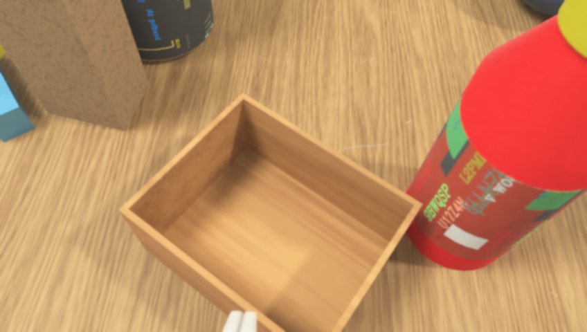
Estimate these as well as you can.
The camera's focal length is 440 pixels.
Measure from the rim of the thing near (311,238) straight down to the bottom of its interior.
Approx. 3.9 cm.
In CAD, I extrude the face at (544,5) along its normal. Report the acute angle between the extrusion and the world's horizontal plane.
Approx. 30°.
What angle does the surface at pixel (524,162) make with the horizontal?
Approx. 90°.
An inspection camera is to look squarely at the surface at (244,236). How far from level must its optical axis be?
Approx. 90°.
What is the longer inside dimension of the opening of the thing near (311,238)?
Approx. 8.5 cm.
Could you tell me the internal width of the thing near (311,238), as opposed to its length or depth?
Approx. 6.7 cm.
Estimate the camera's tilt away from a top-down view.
Approx. 31°.
